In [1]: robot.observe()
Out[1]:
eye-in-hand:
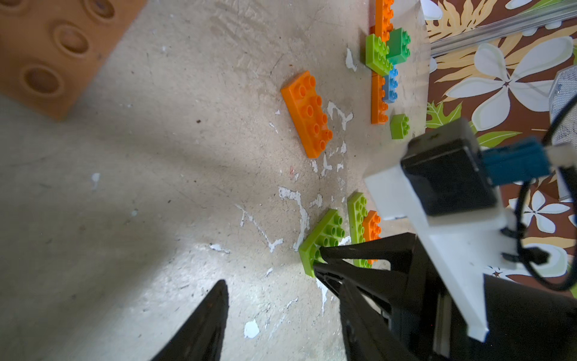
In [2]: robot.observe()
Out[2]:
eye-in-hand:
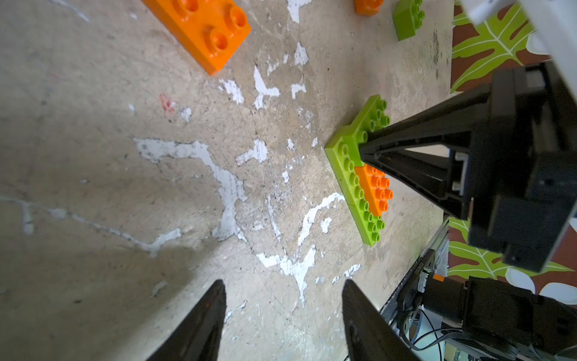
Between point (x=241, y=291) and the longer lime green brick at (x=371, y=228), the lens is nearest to point (x=241, y=291).
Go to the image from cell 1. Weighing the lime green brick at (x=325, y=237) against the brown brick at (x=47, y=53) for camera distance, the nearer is the brown brick.
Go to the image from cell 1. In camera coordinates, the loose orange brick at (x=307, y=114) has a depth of sixteen centimetres.
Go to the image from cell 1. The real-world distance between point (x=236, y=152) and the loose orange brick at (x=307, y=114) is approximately seven centimetres.
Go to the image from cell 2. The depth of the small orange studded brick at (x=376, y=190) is twenty centimetres.
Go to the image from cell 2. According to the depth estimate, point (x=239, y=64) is eleven centimetres from the camera.
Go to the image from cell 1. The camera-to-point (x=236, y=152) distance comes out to thirteen centimetres.
